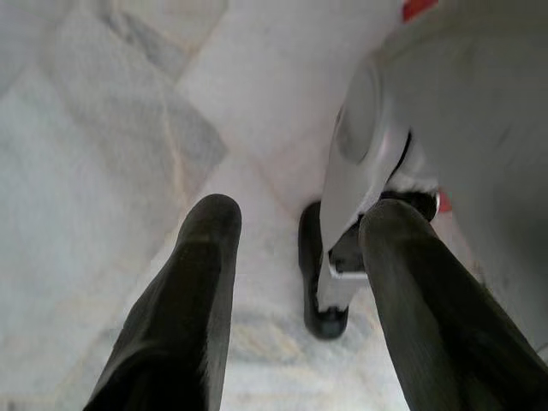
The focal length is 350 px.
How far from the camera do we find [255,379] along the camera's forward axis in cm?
51.9

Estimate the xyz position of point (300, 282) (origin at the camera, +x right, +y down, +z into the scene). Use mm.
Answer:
(35, 117, 530)

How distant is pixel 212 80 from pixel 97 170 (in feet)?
0.75

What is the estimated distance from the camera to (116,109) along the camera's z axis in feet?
1.77

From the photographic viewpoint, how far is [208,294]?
0.206 feet

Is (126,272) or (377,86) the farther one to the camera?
(126,272)

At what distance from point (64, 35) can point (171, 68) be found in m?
0.18

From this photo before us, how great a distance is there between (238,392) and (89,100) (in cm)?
50.2

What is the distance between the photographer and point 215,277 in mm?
66

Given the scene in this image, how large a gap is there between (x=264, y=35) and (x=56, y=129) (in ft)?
1.17

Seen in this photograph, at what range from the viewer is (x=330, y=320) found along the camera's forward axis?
0.48 m

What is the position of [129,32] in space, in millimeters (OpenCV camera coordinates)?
(-233, -273, 547)

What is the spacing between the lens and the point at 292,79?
1.793 ft

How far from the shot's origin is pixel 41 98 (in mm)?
538

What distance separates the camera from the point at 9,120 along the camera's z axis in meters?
0.54

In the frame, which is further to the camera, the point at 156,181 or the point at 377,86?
the point at 156,181

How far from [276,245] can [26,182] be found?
1.297ft

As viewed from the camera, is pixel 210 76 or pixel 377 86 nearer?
pixel 377 86

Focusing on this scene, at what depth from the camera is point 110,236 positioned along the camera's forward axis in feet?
1.73

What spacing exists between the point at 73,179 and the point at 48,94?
140 mm

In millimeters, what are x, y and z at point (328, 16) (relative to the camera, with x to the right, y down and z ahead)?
(82, -302, 553)
